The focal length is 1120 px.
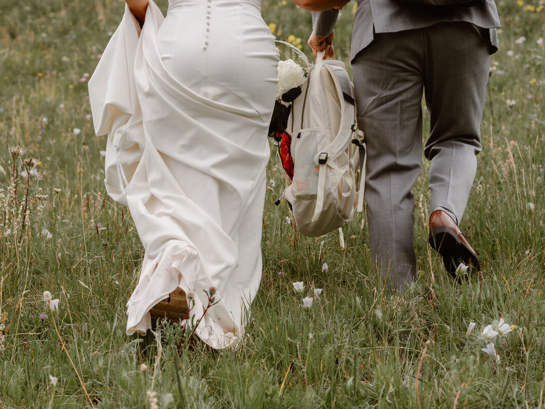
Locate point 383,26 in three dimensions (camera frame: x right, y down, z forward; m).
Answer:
(0.50, -0.80, 5.04)

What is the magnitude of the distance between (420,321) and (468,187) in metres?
0.98

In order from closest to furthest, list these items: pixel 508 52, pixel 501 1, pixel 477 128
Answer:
pixel 477 128, pixel 508 52, pixel 501 1

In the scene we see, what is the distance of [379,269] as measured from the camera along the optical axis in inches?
213

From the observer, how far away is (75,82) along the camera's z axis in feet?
54.2

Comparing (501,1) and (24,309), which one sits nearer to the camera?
(24,309)

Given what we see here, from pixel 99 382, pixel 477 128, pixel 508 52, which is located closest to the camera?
pixel 99 382

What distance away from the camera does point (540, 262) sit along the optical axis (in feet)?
20.0

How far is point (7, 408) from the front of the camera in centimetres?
377

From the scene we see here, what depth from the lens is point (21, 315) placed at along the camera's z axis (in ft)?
16.6

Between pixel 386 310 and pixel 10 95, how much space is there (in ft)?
39.7

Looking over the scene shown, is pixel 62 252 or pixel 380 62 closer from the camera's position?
pixel 380 62

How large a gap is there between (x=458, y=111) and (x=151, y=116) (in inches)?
63.3

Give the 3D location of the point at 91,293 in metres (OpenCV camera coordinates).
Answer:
(-0.87, 0.42, 5.37)

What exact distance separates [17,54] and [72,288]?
1448 cm

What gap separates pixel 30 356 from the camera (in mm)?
4323

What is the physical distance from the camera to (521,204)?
22.3 feet

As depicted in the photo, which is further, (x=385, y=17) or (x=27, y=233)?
(x=27, y=233)

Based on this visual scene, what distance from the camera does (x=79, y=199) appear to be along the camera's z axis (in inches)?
336

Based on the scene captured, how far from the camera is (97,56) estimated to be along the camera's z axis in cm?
1870

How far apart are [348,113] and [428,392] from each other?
6.75 feet

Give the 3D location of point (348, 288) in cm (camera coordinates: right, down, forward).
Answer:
(39, 43, 570)

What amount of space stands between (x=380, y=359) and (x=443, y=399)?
0.66 meters
